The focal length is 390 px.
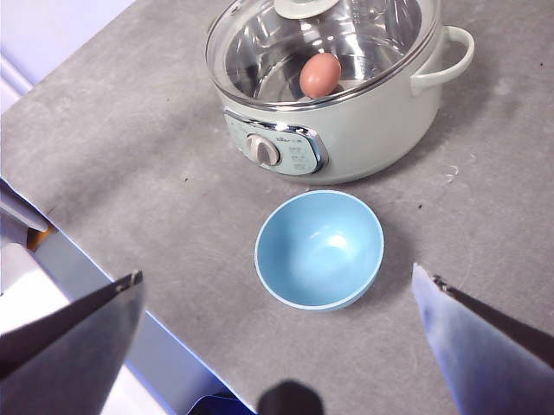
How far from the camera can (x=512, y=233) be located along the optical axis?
36.9 cm

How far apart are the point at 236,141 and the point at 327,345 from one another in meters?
0.234

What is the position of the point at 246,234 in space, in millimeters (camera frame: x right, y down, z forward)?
(-44, 33, 453)

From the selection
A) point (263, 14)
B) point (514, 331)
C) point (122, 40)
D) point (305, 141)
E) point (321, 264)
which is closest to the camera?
point (514, 331)

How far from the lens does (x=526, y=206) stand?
0.380m

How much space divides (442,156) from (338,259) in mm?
169

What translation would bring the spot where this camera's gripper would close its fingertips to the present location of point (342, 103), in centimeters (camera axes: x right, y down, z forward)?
(5.1, -11.5, 20.5)

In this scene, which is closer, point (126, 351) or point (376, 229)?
point (126, 351)

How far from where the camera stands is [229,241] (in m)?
0.454

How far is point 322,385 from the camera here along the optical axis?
34.5 cm

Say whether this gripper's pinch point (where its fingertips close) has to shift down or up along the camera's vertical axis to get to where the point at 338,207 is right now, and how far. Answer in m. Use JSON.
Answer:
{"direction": "up", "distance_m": 0.024}

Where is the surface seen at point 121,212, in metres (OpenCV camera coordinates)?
(-0.219, 0.008, 0.528)

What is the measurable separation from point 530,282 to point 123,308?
350 millimetres

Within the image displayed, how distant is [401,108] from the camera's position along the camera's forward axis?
0.364 metres

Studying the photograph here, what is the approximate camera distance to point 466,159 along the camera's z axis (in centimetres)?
42.5

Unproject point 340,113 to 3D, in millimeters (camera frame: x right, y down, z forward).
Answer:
(50, -82, 346)

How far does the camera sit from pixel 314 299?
1.211 feet

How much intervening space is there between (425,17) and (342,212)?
19.8 cm

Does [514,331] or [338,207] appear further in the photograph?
[338,207]

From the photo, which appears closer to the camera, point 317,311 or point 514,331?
point 514,331

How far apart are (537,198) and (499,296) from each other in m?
0.110

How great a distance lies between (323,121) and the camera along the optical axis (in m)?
0.352

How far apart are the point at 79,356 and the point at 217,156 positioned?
17.95 inches

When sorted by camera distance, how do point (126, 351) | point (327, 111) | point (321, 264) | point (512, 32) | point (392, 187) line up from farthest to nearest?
point (512, 32) > point (392, 187) > point (321, 264) > point (327, 111) > point (126, 351)

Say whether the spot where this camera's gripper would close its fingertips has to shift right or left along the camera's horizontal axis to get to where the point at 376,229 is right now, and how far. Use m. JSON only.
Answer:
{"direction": "right", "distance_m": 0.083}

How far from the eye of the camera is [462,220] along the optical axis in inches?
15.32

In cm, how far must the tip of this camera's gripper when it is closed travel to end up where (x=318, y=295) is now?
25.0
